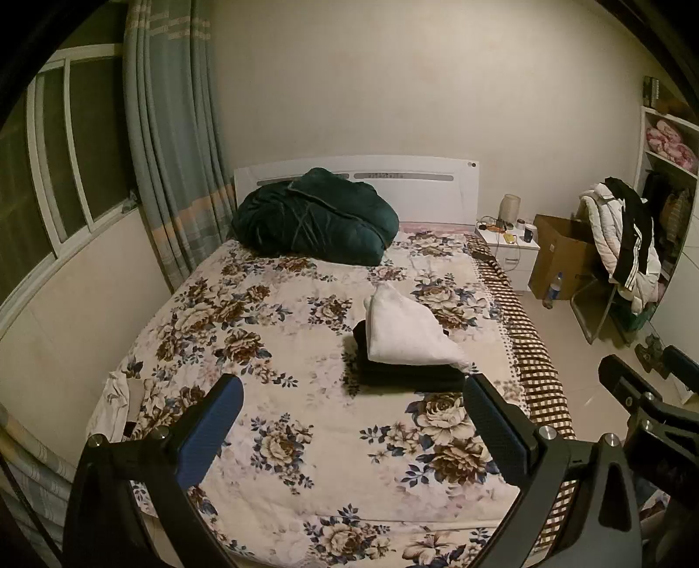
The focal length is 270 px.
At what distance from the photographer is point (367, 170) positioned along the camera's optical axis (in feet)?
5.607

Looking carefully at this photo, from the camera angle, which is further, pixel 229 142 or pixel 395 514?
pixel 229 142

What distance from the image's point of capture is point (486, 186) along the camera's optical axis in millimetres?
1665

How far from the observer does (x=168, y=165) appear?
47.25 inches

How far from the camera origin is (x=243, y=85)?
1424 millimetres

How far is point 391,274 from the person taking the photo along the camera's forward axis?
1292 millimetres

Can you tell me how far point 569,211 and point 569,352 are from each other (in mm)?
1188

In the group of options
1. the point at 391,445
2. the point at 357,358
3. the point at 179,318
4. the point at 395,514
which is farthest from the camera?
the point at 179,318

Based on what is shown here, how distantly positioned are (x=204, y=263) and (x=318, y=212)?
2.499 ft

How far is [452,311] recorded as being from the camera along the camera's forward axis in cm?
104.6

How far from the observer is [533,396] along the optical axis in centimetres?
66.4

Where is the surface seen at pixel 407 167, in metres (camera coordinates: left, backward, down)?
(-0.389, -1.659, -0.859)

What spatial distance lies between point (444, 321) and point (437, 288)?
9.10 inches

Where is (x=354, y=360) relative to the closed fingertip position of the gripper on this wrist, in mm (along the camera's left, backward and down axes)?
(-13, -747, 188)

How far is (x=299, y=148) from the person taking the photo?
5.629ft

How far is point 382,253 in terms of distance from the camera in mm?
1407

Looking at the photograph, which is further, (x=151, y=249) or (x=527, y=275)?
(x=527, y=275)

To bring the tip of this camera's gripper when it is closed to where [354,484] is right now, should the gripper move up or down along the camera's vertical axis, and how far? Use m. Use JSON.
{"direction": "down", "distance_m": 0.444}

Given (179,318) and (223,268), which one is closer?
(179,318)

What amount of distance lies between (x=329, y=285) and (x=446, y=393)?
71.3cm

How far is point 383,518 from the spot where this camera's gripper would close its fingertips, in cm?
61.9

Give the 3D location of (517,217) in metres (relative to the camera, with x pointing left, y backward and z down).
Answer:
(-1.313, -1.750, -0.602)

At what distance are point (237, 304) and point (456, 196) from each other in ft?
5.140

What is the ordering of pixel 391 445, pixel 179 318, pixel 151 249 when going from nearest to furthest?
pixel 391 445
pixel 179 318
pixel 151 249

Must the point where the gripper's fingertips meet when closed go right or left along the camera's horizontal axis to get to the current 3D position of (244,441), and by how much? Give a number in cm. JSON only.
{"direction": "left", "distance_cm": 30.4}

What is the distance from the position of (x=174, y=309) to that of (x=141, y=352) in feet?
0.947

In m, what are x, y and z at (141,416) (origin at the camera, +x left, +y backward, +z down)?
(0.743, -0.661, 0.436)
